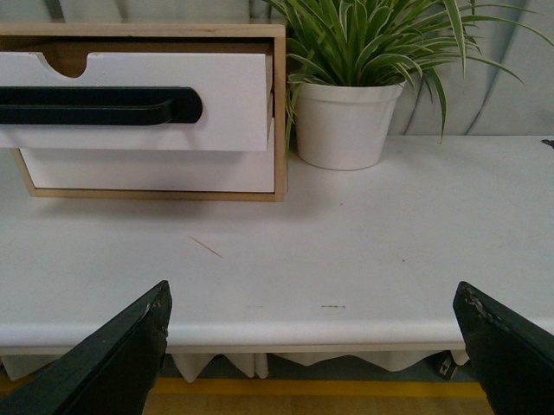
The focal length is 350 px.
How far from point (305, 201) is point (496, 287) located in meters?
0.24

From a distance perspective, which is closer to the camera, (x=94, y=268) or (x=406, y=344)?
(x=406, y=344)

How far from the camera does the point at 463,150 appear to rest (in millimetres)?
632

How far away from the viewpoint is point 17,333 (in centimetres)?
28.8

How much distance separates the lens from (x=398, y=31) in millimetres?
460

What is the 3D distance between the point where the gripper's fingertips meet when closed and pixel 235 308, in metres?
0.22

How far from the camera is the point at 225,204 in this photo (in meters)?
0.46

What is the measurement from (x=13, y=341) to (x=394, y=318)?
0.32 m

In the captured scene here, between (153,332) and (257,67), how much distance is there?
0.23 meters

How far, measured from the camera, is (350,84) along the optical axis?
51.0 cm

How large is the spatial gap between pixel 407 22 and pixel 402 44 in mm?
37

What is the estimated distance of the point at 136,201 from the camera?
1.538 ft

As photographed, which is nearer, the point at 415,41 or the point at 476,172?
the point at 415,41

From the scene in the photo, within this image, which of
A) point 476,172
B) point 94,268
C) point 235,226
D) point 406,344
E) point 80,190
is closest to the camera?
point 406,344

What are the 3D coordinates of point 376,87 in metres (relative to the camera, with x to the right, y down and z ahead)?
(0.136, -0.170, 0.469)

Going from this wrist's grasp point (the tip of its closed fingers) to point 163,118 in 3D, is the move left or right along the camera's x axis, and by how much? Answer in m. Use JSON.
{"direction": "left", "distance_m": 0.097}

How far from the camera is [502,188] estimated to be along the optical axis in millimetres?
506

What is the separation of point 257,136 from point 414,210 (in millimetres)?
261

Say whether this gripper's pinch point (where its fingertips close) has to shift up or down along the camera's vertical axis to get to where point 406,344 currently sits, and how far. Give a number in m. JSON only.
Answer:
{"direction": "down", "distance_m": 0.090}

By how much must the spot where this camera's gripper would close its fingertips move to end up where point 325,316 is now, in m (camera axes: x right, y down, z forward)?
(0.033, 0.069, 0.197)

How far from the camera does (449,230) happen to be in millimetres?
414

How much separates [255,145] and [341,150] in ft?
0.87

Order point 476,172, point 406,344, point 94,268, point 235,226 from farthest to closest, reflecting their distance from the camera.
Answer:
point 476,172 → point 235,226 → point 94,268 → point 406,344

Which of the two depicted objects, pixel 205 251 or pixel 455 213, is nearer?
pixel 205 251

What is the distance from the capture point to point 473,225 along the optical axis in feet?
1.39

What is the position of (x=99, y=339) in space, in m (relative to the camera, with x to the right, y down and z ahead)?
(-0.038, 0.027, 0.073)

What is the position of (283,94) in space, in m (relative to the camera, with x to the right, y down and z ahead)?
(0.007, -0.135, 0.396)
